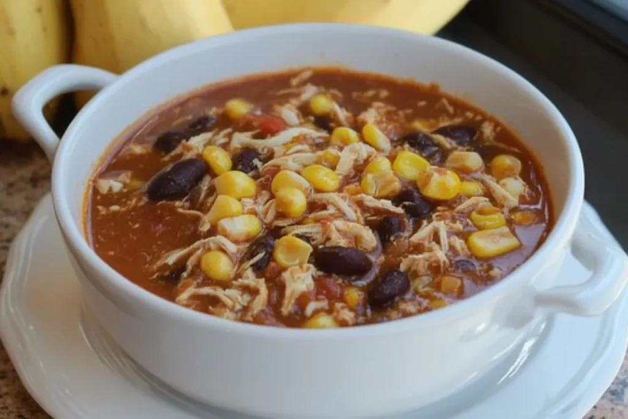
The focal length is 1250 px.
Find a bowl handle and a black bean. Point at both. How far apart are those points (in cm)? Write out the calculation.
Bowl handle: at (49, 90), depth ≈ 32.5 cm
Black bean: at (176, 180), depth ≈ 31.9 cm
Offset in the image plane ≈ 4.1 cm
Depth offset = 32.5 - 31.9 = 0.6 cm
Distance = sqrt(offset in the image plane^2 + depth offset^2) = sqrt(4.1^2 + 0.6^2) = 4.1 cm
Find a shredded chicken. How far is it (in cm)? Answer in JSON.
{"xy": [273, 139], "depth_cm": 33.6}
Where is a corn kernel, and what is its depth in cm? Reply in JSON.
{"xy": [492, 242], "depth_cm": 29.8}
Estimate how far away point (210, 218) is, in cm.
30.8
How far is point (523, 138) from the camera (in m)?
0.33
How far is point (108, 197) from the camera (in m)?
0.32
